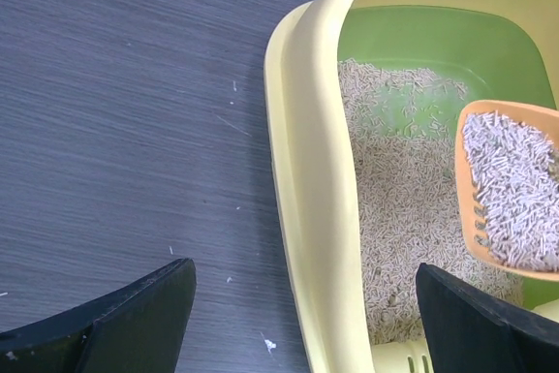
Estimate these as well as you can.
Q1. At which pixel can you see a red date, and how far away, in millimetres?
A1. red date not visible

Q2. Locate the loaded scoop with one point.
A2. [533, 195]

